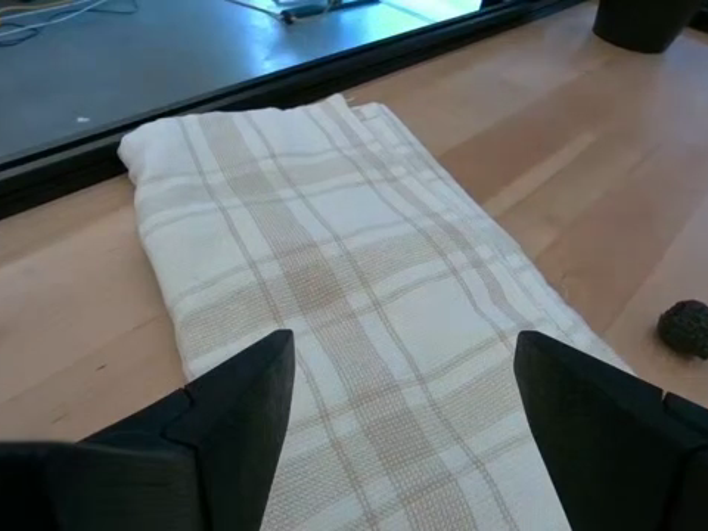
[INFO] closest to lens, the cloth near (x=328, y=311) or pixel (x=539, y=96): The cloth near (x=328, y=311)
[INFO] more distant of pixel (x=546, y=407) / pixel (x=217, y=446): Pixel (x=546, y=407)
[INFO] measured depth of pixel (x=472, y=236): 9.3 inches
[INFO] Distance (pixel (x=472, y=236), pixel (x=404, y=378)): 3.2 inches
